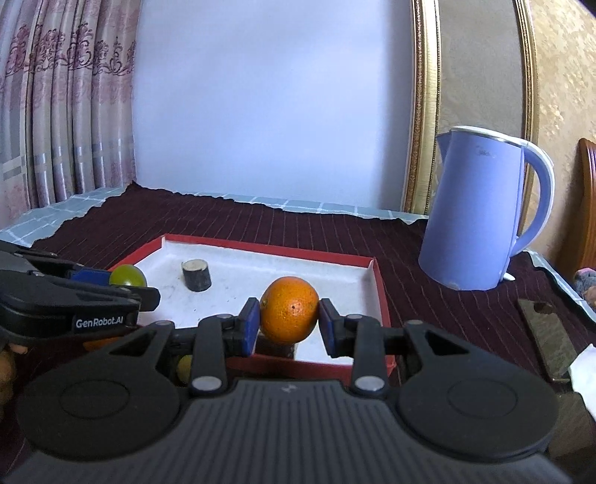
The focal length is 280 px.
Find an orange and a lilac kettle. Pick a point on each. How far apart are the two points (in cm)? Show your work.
Orange: pixel (290, 301), depth ≈ 13.4 cm
Lilac kettle: pixel (470, 241), depth ≈ 32.2 cm
Gap in the image plane ≈ 24.9 cm
Depth gap = 32.2 - 13.4 = 18.8 cm
Total distance = √(gap in the image plane² + depth gap²) = √(24.9² + 18.8²) = 31.2 cm
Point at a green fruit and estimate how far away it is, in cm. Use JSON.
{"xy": [127, 274], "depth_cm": 18.2}
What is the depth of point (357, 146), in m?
0.847
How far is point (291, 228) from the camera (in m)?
0.533
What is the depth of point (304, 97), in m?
0.843
